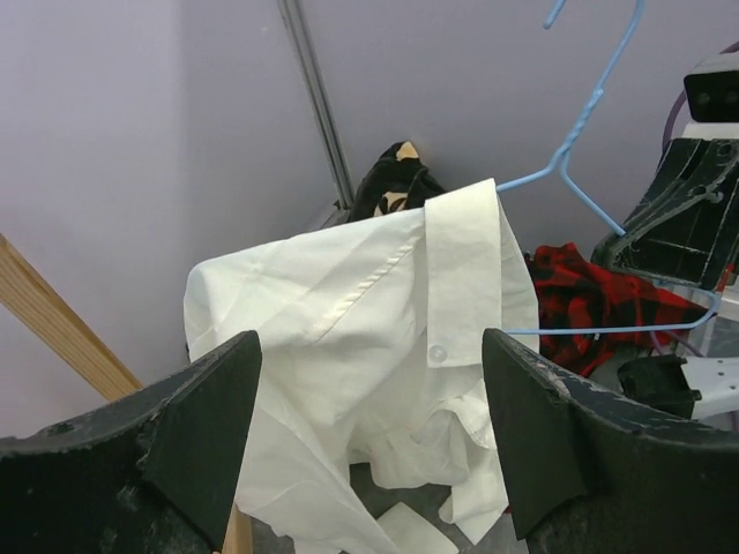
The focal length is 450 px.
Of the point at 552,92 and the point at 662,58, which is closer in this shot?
the point at 662,58

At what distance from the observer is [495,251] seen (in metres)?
0.24

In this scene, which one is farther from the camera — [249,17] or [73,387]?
[249,17]

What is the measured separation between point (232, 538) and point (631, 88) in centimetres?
82.9

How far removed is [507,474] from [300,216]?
0.98 m

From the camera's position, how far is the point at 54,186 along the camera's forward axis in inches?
24.24

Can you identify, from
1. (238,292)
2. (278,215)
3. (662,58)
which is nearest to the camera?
(238,292)

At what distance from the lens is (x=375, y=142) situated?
1003mm

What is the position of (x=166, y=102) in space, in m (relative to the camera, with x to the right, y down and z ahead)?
(-0.335, -0.278, 0.713)

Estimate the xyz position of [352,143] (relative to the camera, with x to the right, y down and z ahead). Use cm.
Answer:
(-5.5, -30.8, 104.6)

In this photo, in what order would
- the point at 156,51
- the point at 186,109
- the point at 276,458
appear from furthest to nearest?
the point at 186,109, the point at 156,51, the point at 276,458

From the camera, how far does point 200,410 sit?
9.6 centimetres

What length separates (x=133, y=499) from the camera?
70 millimetres

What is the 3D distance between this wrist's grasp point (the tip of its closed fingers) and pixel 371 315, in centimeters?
10.3

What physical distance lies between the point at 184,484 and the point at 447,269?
0.18 meters

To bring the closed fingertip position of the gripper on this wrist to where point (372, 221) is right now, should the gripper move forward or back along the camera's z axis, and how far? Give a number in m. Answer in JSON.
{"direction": "forward", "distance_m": 0.096}

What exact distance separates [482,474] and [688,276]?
1.279 ft

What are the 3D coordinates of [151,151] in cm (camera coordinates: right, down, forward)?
(-35.9, -19.9, 71.4)

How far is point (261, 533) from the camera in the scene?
64.5cm

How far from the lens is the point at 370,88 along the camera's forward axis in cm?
90.7

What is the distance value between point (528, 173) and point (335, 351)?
0.70m

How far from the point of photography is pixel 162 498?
7.9cm

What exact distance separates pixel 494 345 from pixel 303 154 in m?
0.94

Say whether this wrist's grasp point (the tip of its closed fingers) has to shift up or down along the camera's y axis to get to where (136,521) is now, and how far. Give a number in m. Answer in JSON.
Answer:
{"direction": "down", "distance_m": 0.020}

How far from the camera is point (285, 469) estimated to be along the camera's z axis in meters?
0.28

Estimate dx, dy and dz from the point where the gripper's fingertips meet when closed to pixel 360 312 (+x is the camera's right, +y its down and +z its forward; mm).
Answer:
(-6, 1, 101)

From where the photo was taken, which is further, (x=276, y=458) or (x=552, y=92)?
(x=552, y=92)
